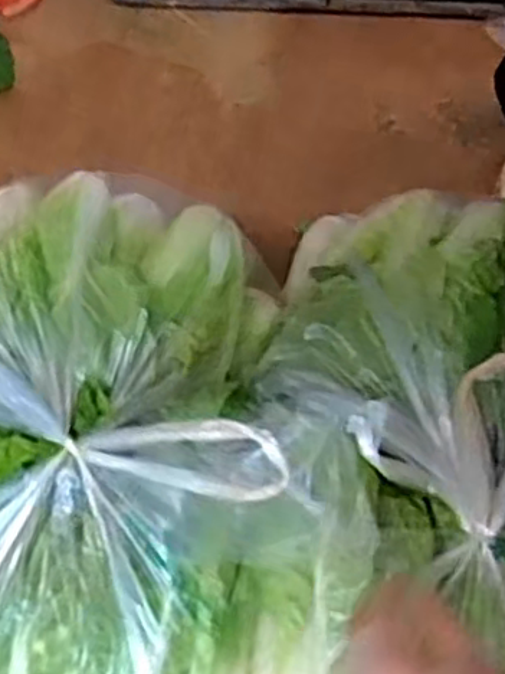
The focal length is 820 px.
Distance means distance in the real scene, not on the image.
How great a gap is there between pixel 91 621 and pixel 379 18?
66.2 centimetres

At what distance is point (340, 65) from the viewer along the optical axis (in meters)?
0.87

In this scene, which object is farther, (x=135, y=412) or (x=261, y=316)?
(x=261, y=316)

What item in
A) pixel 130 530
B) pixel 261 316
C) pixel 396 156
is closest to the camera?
pixel 130 530

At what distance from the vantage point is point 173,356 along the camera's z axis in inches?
21.49

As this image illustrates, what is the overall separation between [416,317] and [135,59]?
48.2 centimetres

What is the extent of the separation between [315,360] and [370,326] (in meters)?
0.04

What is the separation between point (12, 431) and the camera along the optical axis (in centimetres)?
50.0

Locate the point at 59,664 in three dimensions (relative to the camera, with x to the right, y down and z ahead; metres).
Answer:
(-0.109, 0.184, 0.510)

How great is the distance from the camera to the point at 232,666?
0.57 m

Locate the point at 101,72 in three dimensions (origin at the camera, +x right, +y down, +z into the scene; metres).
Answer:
(-0.158, -0.281, 0.843)

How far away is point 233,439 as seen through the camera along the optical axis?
1.550ft

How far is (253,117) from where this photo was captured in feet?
2.86

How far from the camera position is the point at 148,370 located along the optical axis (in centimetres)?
54.0

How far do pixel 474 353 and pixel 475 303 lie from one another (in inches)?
1.28

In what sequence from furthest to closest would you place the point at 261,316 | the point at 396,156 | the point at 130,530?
the point at 396,156 → the point at 261,316 → the point at 130,530

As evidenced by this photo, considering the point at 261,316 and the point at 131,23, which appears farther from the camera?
the point at 131,23

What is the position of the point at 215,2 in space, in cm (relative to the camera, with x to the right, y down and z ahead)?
(-4.1, -36.9, 85.9)

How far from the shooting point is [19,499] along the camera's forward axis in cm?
51.6

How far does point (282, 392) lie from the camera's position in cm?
50.7

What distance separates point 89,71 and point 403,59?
34.2cm

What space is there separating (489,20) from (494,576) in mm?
617

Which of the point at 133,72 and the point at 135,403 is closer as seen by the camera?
the point at 135,403
